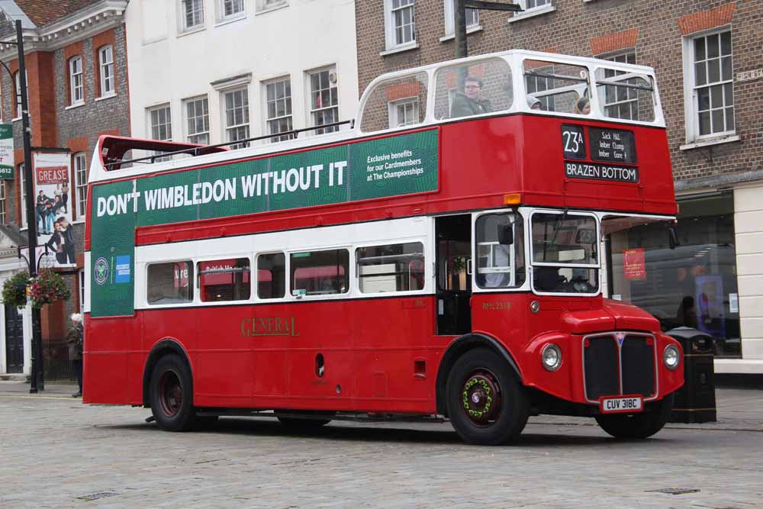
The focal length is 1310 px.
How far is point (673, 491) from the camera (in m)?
9.469
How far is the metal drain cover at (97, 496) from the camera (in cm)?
1053.9
